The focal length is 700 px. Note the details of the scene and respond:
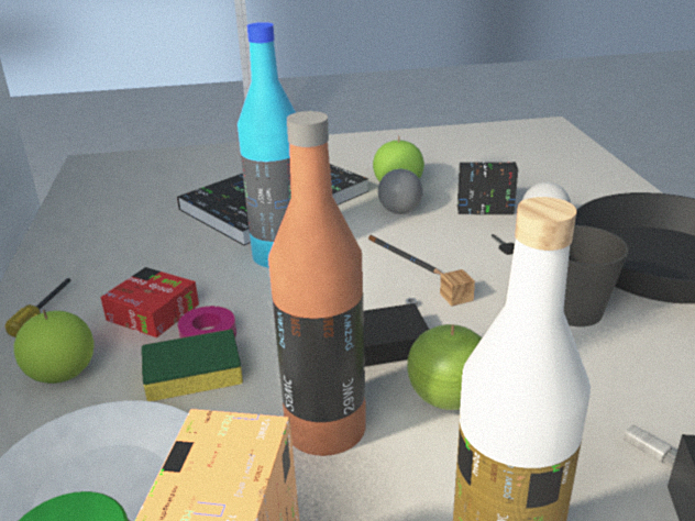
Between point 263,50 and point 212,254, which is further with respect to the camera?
point 212,254

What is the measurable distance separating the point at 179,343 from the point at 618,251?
0.489 metres

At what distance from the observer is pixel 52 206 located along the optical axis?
110.9 centimetres

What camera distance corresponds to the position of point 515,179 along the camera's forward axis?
3.305 ft

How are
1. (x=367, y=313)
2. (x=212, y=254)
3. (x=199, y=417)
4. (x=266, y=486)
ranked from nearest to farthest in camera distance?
(x=266, y=486), (x=199, y=417), (x=367, y=313), (x=212, y=254)

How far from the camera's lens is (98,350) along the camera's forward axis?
2.549ft

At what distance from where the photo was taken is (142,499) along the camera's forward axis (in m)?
0.588

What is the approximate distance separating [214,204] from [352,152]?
13.01 inches

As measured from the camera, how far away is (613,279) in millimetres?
755

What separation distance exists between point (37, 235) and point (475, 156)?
28.54 inches

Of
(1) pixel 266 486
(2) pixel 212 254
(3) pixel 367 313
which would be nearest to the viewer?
(1) pixel 266 486

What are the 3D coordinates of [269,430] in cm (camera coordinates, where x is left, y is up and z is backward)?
(4.7, -10.3, -42.7)

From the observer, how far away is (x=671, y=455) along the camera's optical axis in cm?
60.4

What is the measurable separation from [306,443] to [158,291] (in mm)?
289

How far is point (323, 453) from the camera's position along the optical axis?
0.628 metres

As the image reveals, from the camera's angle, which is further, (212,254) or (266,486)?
(212,254)

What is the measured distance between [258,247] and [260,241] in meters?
0.011

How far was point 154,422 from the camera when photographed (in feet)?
2.147

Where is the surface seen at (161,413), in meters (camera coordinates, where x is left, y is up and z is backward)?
(0.175, -0.144, -0.659)

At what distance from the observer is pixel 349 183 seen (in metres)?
1.097

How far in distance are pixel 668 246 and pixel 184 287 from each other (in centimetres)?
62.8

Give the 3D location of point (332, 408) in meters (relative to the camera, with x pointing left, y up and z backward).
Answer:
(0.013, -0.127, -0.603)
